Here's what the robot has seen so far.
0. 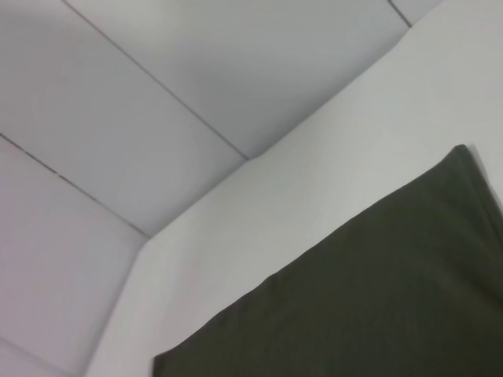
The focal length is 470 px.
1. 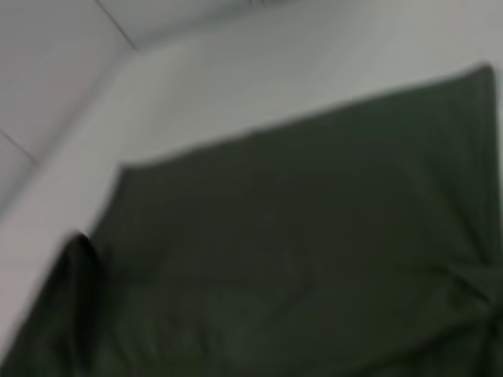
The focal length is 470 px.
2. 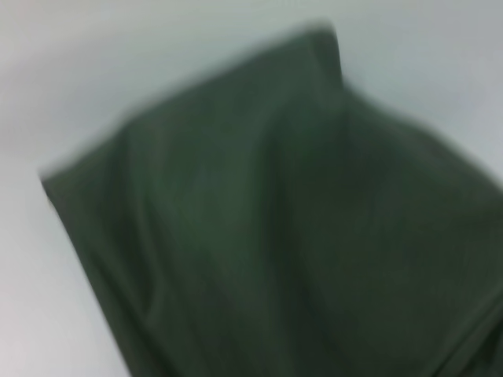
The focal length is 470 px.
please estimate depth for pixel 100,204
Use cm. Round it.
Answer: 31
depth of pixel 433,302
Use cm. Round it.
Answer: 27
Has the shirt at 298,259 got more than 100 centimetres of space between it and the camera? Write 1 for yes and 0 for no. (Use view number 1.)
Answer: 0
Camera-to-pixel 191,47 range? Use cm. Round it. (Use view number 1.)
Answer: 91
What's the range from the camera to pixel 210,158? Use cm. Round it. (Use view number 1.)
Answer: 61
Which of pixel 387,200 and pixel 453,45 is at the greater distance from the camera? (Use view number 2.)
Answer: pixel 453,45
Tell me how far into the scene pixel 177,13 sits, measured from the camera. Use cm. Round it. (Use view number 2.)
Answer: 47
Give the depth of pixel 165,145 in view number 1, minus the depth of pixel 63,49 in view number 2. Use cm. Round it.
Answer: 26
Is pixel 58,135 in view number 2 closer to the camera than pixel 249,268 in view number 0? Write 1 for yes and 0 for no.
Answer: 1
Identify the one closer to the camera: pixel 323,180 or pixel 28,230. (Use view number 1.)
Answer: pixel 323,180
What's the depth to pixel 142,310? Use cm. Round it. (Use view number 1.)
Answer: 49
